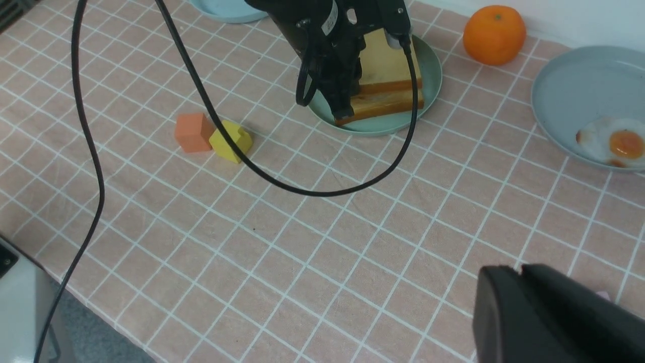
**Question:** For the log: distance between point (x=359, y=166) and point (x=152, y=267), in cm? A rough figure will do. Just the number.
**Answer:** 27

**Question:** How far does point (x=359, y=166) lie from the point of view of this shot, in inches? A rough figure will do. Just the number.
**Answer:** 22

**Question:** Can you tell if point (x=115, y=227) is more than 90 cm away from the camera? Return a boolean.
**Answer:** false

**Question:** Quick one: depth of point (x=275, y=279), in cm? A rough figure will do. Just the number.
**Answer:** 51

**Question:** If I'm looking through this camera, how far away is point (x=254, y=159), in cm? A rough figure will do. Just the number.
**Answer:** 59

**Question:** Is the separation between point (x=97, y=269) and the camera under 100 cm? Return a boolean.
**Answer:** true

